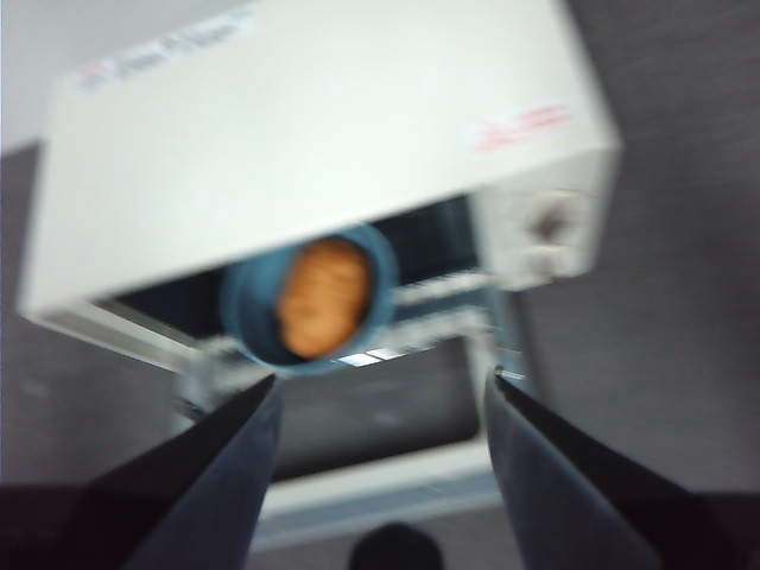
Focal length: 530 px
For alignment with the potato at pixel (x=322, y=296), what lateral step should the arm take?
1.8 inches left

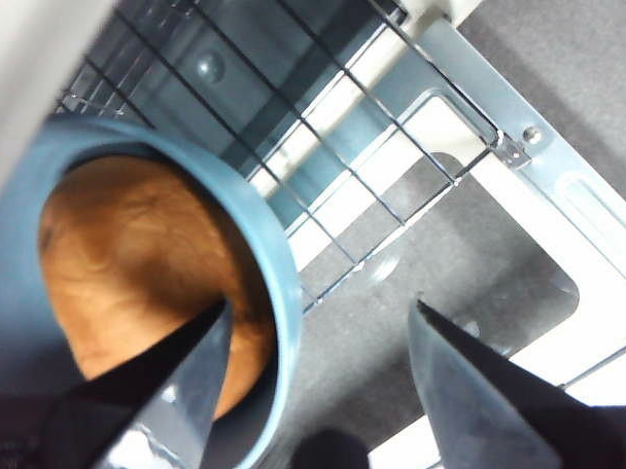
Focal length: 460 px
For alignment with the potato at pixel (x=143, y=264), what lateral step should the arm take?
2.0 inches left

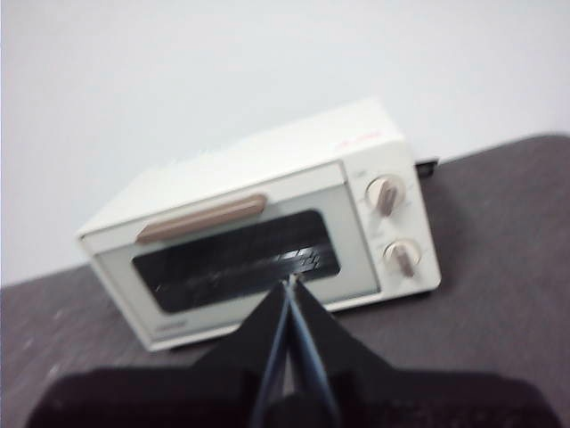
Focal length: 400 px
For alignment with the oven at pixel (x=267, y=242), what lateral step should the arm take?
1.0 inches left

